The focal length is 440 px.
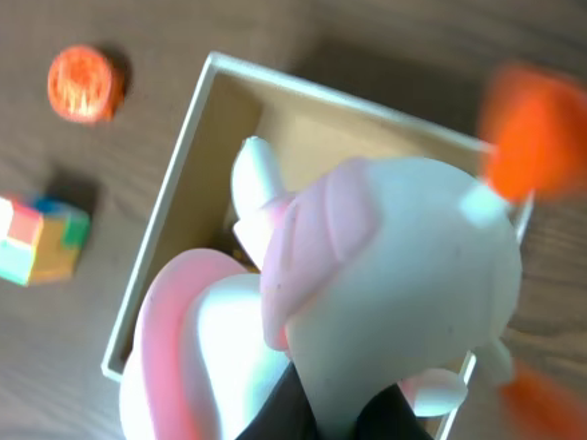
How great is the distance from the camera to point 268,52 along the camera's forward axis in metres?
0.337

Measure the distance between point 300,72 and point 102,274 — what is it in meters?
0.229

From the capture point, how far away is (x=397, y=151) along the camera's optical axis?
1.026ft

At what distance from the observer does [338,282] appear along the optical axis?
0.240 feet

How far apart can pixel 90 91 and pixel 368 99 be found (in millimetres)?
213

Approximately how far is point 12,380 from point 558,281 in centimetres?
44.5

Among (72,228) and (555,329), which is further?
(72,228)

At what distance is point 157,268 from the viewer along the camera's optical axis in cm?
26.8

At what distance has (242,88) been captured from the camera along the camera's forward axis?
0.913 feet

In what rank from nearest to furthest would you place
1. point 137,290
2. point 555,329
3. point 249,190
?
point 249,190 → point 137,290 → point 555,329

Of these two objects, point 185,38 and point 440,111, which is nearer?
point 440,111

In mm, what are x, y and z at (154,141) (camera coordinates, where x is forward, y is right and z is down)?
(360, -111, -64)

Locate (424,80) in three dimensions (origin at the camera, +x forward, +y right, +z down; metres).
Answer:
(0.311, 0.097, -0.103)

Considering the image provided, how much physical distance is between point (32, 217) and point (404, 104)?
280 millimetres

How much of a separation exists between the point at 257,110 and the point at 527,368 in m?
0.273

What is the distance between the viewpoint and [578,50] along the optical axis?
0.938 feet

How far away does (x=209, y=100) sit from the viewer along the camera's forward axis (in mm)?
249

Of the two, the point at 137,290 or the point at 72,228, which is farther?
the point at 72,228

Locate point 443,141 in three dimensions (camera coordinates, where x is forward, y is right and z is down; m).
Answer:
(0.223, 0.080, -0.042)

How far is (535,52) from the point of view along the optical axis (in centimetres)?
29.3

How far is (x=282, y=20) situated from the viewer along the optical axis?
33.4 cm

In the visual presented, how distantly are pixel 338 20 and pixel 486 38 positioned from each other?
110 millimetres

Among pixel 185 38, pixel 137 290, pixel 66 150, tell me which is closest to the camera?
pixel 137 290
